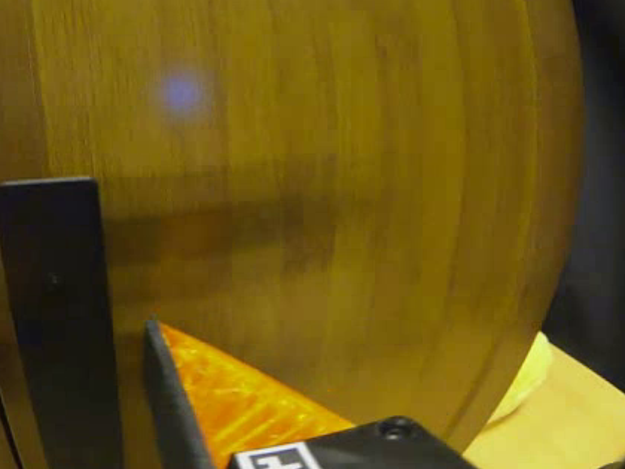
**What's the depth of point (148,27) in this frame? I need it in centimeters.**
13

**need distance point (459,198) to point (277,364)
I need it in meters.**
0.10

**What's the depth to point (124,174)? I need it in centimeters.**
14

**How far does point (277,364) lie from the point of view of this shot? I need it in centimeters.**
19

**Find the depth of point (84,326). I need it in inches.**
5

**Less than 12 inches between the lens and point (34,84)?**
Yep.

